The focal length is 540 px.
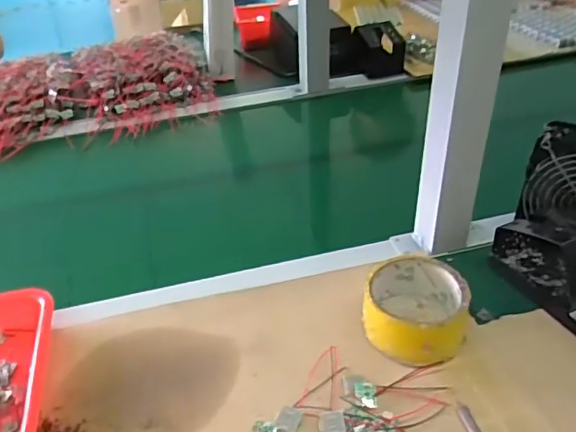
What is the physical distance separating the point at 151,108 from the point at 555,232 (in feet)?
2.117

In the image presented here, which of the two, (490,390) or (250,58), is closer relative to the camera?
(490,390)

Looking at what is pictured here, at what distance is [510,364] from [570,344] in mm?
64

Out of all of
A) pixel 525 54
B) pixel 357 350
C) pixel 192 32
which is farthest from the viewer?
pixel 192 32

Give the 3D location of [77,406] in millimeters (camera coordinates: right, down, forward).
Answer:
(-174, 157, 434)

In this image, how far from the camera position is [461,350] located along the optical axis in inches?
18.46

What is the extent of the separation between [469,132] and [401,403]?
242 mm

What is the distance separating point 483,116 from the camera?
482 millimetres

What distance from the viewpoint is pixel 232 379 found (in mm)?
453

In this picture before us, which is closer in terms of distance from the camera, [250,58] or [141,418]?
[141,418]

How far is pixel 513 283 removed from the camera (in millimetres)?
538

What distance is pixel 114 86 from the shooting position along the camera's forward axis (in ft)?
2.939

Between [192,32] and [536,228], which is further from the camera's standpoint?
[192,32]

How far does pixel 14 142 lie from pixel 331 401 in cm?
66.1

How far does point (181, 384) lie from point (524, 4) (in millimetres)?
1171

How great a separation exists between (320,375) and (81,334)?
22.8 cm

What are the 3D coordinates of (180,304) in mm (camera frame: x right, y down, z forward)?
(-108, 89, 531)

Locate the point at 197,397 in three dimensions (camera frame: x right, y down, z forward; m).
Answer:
(-0.075, 0.150, 0.442)

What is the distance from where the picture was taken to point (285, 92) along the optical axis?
37.56 inches

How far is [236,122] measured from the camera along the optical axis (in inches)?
42.03

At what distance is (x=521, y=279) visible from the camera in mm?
529

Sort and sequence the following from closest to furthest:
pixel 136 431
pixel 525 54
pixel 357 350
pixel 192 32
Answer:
1. pixel 136 431
2. pixel 357 350
3. pixel 525 54
4. pixel 192 32

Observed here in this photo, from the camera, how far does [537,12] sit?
1.185m
